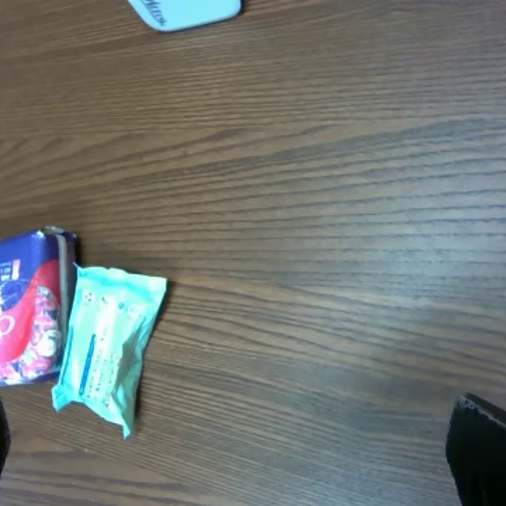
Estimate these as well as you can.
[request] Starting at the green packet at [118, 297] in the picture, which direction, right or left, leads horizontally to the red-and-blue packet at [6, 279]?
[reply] left
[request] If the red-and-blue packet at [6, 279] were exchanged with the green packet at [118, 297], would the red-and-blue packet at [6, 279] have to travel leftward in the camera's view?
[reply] no
